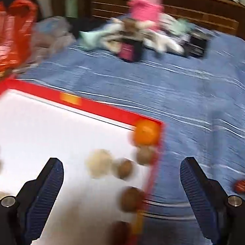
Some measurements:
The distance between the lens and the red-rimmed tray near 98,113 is 28 centimetres.
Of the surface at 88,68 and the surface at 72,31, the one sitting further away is the surface at 72,31.
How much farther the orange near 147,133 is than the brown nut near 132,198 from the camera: 5 centimetres.
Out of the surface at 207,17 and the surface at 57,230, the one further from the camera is the surface at 207,17.
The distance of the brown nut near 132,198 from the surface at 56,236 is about 8 centimetres.
